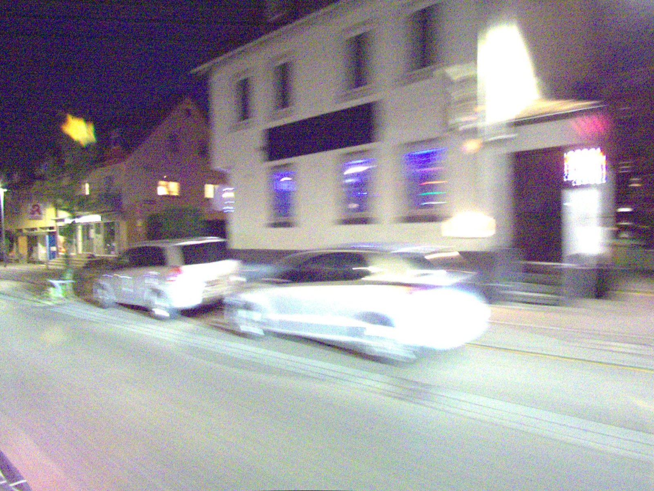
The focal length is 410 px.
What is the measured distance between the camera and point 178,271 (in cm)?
780

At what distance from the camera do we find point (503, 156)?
846cm

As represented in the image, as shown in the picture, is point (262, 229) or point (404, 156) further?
point (262, 229)

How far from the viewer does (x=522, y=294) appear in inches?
335

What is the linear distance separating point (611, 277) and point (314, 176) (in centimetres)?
711

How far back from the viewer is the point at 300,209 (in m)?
11.7

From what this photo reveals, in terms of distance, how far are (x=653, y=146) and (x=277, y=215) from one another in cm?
1630

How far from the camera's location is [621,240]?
11449mm

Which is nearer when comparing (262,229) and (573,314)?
(573,314)

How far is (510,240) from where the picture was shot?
28.6ft

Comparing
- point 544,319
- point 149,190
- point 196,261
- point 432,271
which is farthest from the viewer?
point 149,190

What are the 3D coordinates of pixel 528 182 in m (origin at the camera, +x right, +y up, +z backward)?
(4.88, 1.48, -10.17)

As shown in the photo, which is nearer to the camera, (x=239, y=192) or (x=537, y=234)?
(x=537, y=234)

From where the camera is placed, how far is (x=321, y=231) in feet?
36.8

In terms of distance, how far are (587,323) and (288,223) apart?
7744 mm

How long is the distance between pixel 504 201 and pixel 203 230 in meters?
10.7

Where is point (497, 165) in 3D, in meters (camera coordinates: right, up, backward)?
(3.44, 1.56, -8.43)

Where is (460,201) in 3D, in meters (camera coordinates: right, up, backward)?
(2.84, 0.91, -8.87)

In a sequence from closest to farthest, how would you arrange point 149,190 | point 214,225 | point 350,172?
point 350,172 < point 214,225 < point 149,190

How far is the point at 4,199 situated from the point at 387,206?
162 feet

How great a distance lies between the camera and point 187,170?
95.4 feet

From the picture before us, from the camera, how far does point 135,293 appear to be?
28.0ft

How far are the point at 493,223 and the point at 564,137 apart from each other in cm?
199
